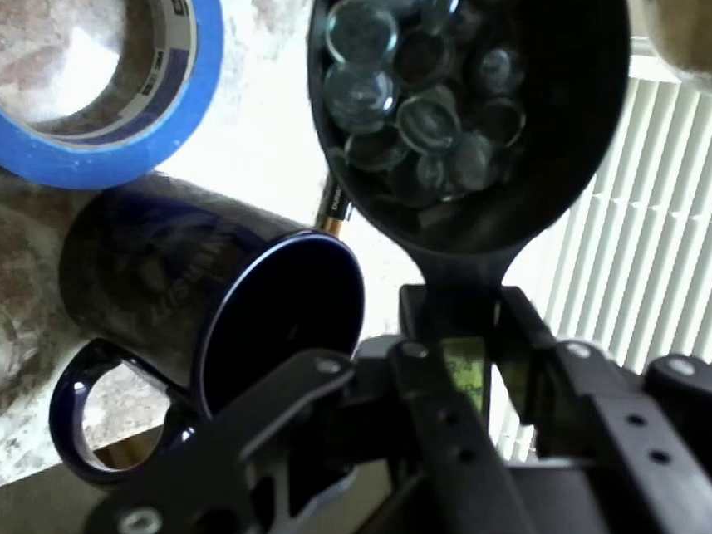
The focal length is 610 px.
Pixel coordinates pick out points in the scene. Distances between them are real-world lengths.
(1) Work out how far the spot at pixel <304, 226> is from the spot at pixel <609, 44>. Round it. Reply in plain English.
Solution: Approximately 11cm.
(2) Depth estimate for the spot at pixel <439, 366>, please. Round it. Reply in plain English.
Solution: 12cm, roughly.
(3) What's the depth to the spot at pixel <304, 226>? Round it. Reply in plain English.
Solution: That's 21cm.
